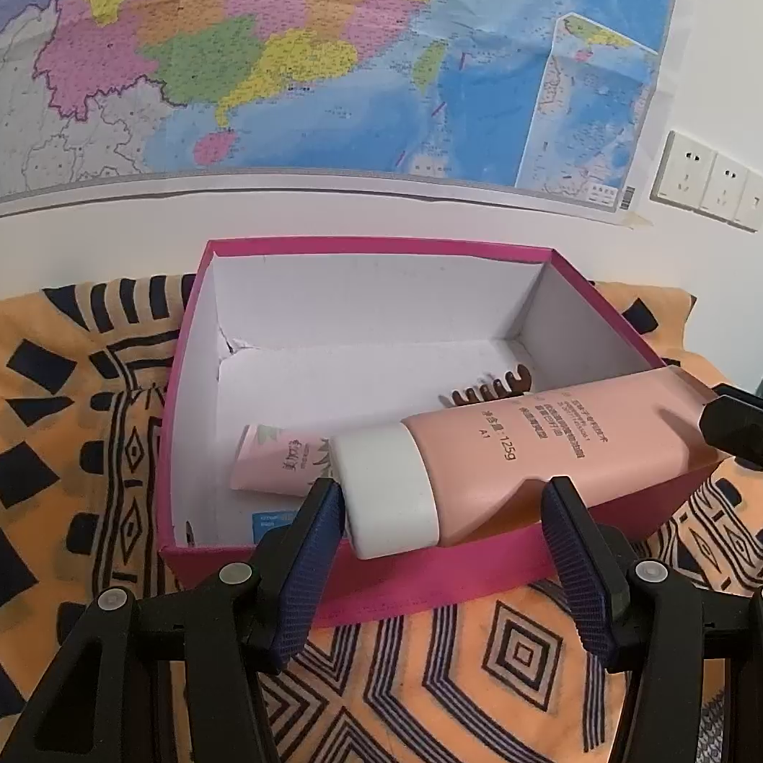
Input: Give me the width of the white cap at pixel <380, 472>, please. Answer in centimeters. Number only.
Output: 2.3
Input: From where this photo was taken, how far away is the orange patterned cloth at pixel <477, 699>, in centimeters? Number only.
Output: 18.5
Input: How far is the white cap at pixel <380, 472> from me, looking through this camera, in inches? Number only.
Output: 4.5
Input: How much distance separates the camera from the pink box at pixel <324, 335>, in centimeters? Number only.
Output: 36.9
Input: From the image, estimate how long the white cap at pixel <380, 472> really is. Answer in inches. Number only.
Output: 1.4
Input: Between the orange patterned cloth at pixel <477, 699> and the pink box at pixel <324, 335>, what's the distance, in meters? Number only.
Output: 0.297
